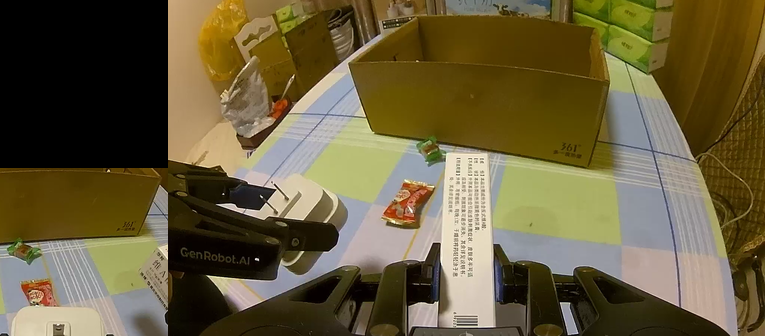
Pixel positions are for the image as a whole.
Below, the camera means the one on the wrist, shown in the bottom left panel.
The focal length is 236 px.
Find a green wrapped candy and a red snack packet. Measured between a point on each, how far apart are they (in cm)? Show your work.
Green wrapped candy: at (23, 249), depth ≈ 35.4 cm
Red snack packet: at (38, 294), depth ≈ 31.9 cm
Offset in the image plane ≈ 7.0 cm
Depth offset = 35.4 − 31.9 = 3.5 cm
Distance = √(offset in the image plane² + depth offset²) = √(7.0² + 3.5²) = 7.8 cm
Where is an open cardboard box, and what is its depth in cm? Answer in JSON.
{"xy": [45, 214], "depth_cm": 34.0}
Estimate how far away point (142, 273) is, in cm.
21.5
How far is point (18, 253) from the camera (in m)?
0.35
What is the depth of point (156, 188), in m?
0.34
